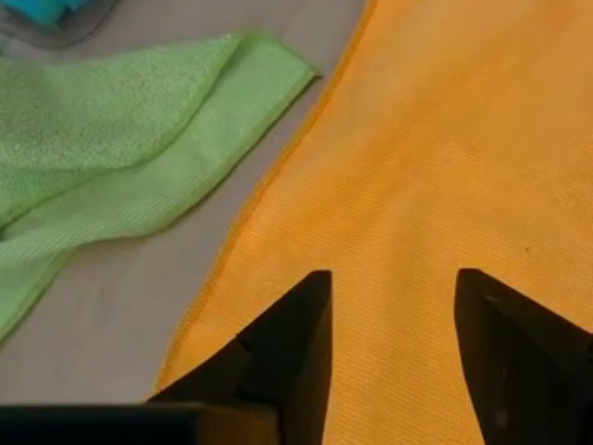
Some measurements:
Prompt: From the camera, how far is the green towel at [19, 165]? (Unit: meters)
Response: Maybe 0.264 meters.

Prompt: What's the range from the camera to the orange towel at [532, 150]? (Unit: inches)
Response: The camera is 10.0 inches from the orange towel at [532, 150].

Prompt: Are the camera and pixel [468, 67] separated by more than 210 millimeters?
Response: yes

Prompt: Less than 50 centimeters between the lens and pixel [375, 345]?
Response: yes

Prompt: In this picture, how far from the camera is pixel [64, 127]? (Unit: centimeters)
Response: Around 27.8 centimeters.

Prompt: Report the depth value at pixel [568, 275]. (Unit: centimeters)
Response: Its depth is about 23.6 centimeters.

